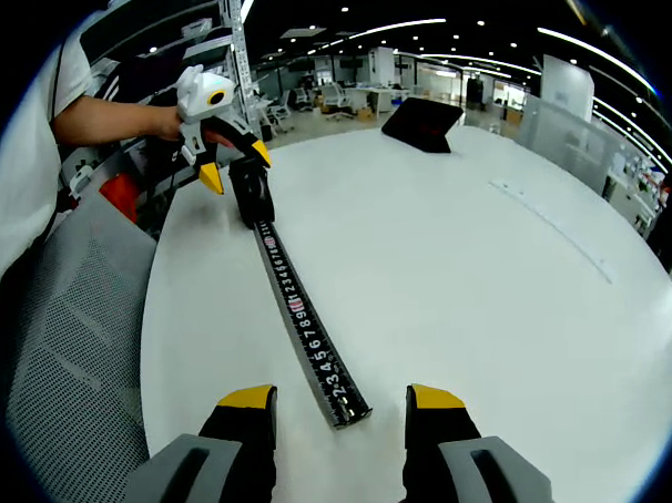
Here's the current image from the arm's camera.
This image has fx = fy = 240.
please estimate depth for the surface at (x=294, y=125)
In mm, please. 3572 millimetres
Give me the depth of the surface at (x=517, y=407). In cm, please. 10.7 centimetres
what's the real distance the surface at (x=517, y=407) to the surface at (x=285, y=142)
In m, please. 3.437 metres
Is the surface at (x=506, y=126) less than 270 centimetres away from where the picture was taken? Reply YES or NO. NO
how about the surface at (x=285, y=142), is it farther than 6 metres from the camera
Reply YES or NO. NO
